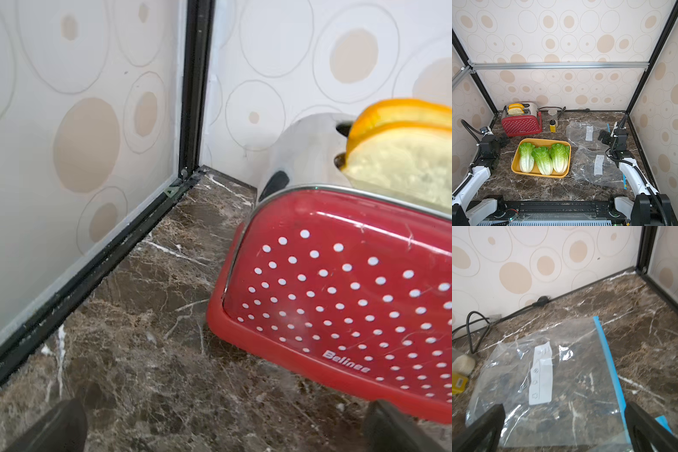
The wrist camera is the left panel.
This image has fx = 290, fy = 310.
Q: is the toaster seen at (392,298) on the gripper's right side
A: Yes.
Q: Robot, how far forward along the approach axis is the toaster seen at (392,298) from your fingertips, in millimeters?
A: 109
